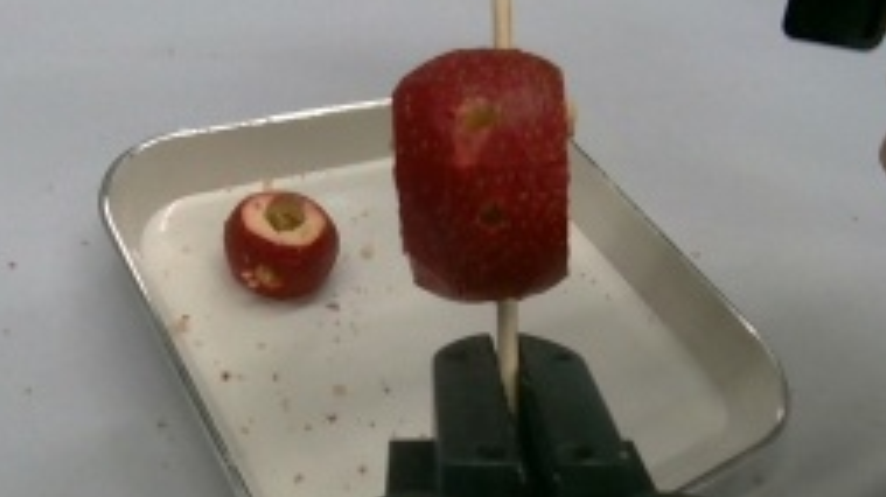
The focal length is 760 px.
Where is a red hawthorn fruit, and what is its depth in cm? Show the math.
Pixel: (281, 243)
Edge pixels: (225, 245), (337, 245)
Span in the image = 337 − 225 = 112 px
Real span ≈ 2.8 cm
Distance = focal length × real span / span in the image = 760 × 2.8 / 112 = 19.0 cm
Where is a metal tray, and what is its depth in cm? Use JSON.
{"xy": [302, 372], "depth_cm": 18.9}
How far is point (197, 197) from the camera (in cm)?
21.9
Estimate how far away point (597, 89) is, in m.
0.321
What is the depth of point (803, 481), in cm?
21.1
